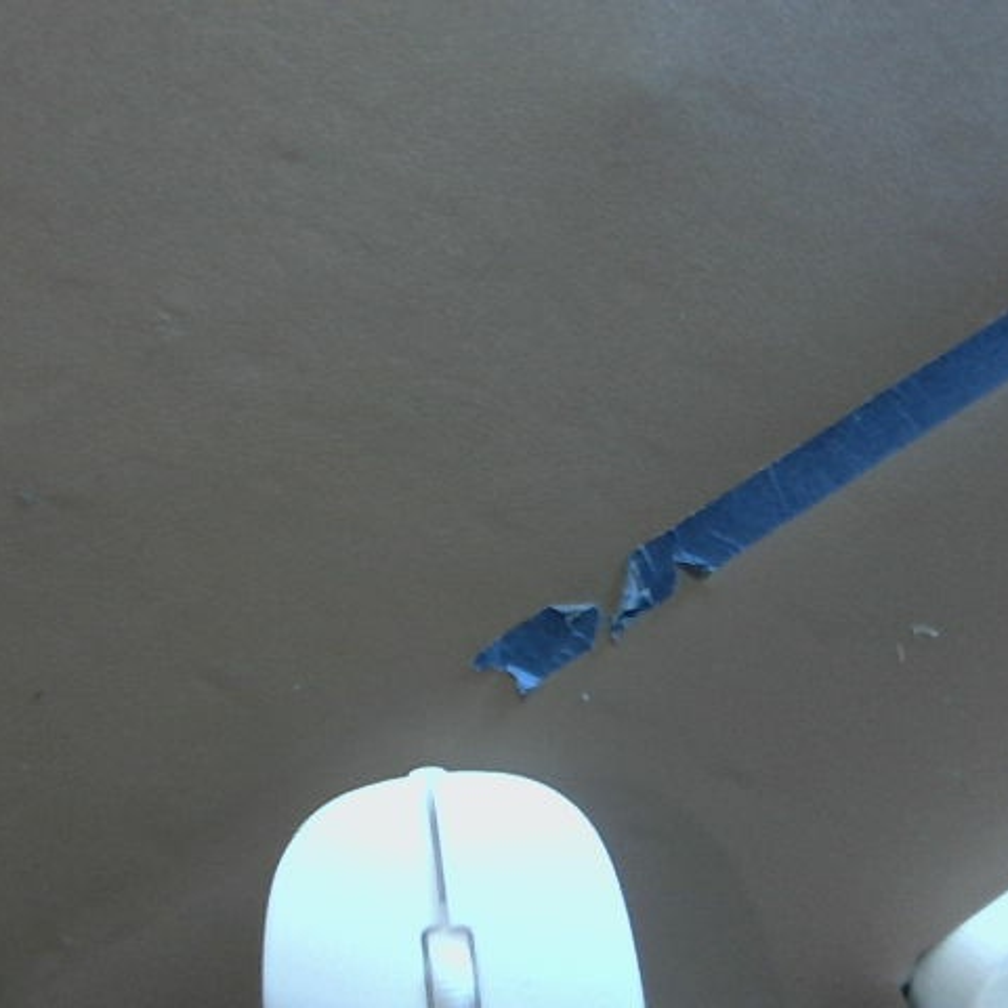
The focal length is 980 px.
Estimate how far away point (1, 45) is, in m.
0.159
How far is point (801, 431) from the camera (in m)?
0.166
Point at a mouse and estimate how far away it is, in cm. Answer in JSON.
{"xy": [442, 887], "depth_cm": 14.3}
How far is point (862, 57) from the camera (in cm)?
16.5
